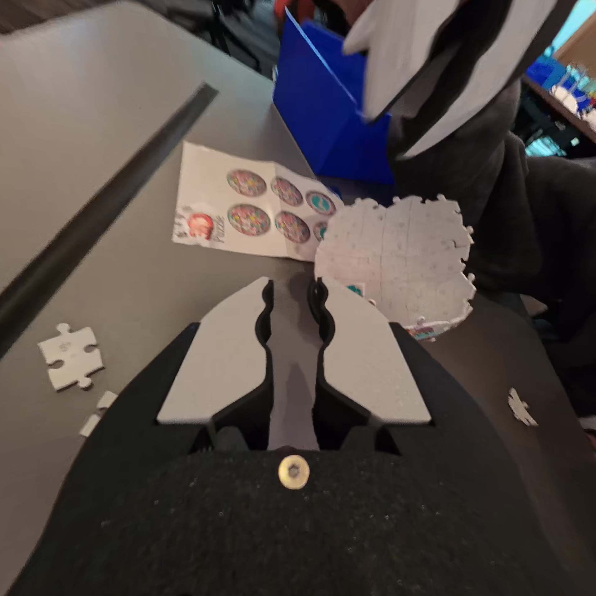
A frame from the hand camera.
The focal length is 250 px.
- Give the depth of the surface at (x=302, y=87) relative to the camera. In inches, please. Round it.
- 14 in.
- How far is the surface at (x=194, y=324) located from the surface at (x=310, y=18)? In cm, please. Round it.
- 336 cm.
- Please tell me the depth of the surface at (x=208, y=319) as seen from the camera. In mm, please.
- 95 mm.
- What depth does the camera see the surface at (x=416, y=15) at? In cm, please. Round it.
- 9 cm.
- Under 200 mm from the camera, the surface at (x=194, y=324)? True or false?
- True.
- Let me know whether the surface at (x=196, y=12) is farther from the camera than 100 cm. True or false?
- True.
